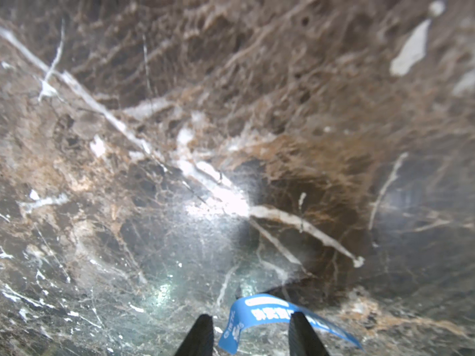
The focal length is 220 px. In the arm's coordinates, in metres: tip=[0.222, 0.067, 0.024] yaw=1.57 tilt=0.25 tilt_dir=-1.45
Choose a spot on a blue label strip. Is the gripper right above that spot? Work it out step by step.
Blue label strip: at (259, 309)
Spot straight below the gripper: (260, 290)
Error right in the image ~ 0.000 m
Error up in the image ~ -0.012 m
Image right, in the arm's axes = (cos(yaw), sin(yaw)) = (cos(1.57), sin(1.57)) = (0.001, 1.000)
Image up, in the arm's axes = (-sin(yaw), cos(yaw)) = (-1.000, 0.001)
Move = error right * image right + error up * image up = 0.000 * (0.001, 1.000) + (-0.012) * (-1.000, 0.001) = (0.012, 0.000) m
New position = tip + move = (0.222, 0.067) + (0.012, 0.000) = (0.234, 0.067) m
Length of the move = sqrt(0.012**2 + 0.000**2) = 0.012 m
Lined up (within 0.02 m)? 0.012 < 0.02, so yes
